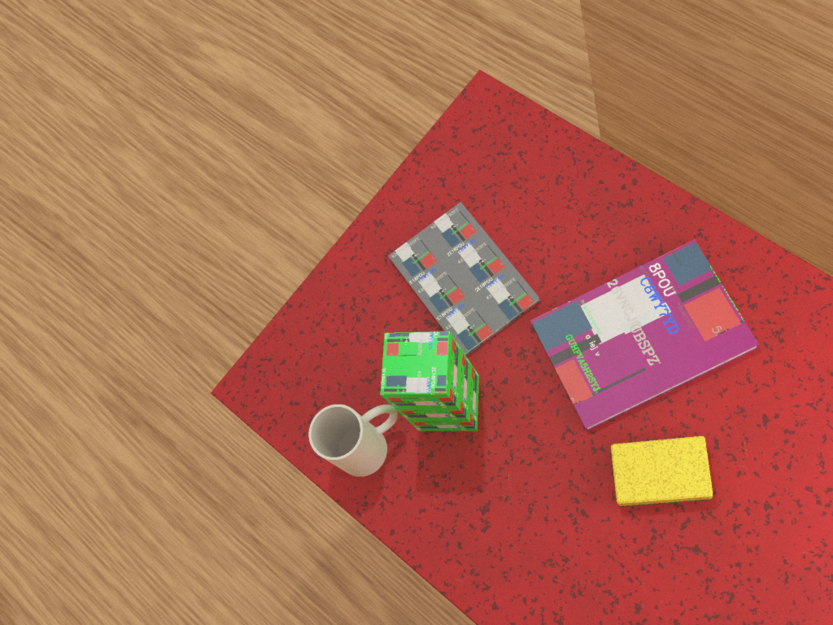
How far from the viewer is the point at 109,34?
2.533m

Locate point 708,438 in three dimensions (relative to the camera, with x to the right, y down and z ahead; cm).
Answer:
(34.1, 14.7, 118.2)

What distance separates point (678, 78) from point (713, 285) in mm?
474

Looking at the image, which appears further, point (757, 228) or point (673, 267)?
point (757, 228)

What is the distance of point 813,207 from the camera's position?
1.612 metres

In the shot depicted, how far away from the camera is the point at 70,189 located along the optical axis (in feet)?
7.875

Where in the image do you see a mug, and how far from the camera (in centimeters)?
(343, 435), 128.7 centimeters

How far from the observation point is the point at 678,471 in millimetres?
1150

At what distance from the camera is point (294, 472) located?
2.026 meters

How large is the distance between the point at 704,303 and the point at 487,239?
0.287 meters

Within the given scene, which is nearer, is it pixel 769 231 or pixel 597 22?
pixel 597 22

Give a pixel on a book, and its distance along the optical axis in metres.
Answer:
[643, 334], 1.226 metres

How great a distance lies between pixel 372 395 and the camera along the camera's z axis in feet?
4.268

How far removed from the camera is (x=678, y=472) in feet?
3.773

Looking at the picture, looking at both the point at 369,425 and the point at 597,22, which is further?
the point at 597,22

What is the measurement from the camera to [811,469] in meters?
1.143

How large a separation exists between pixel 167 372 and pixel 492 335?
1093mm

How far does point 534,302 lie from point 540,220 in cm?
11.5

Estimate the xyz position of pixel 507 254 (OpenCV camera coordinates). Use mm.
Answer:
(119, -76, 1321)
